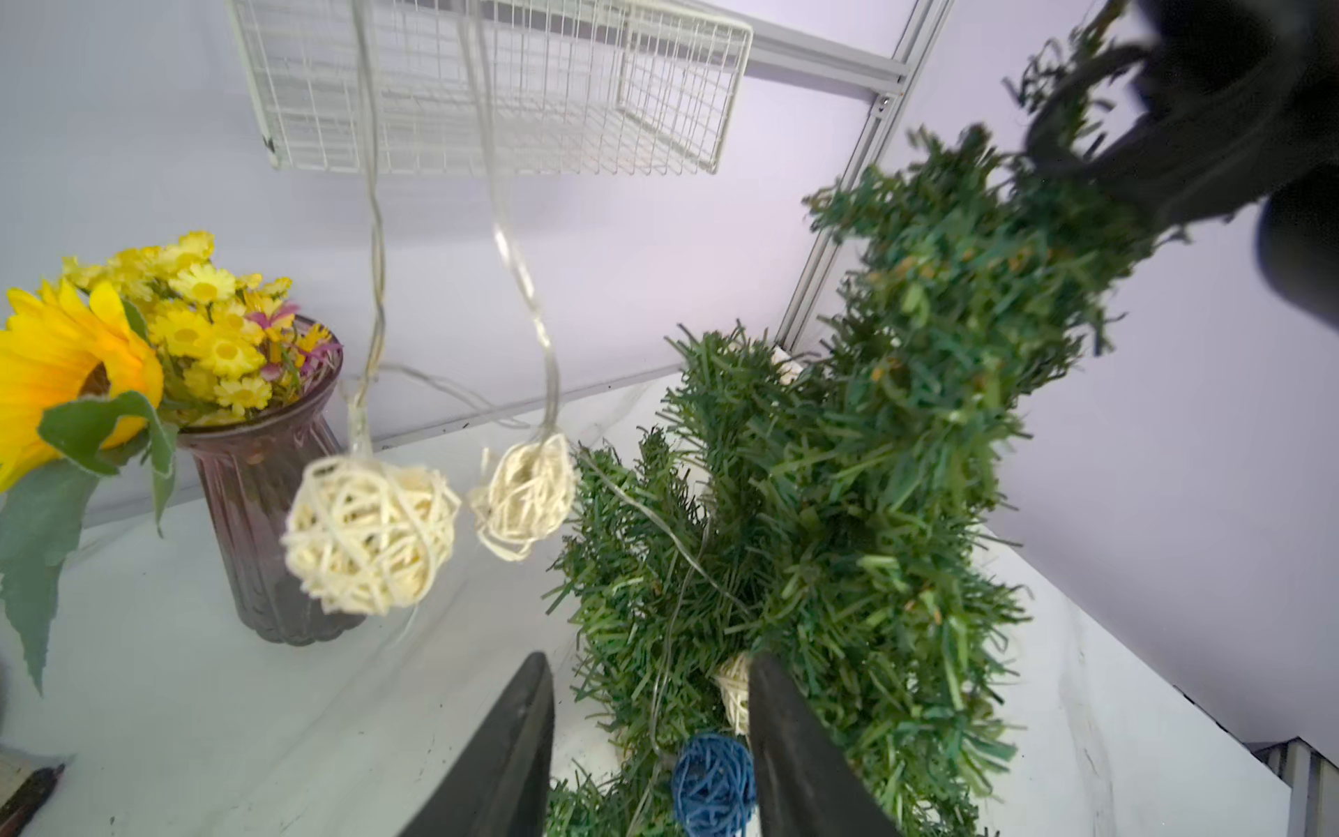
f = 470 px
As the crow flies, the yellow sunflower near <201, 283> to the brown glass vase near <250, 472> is 3.9 inches.
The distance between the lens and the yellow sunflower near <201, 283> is 8.1 inches.
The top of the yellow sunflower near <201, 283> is 10.5 inches above the work surface.
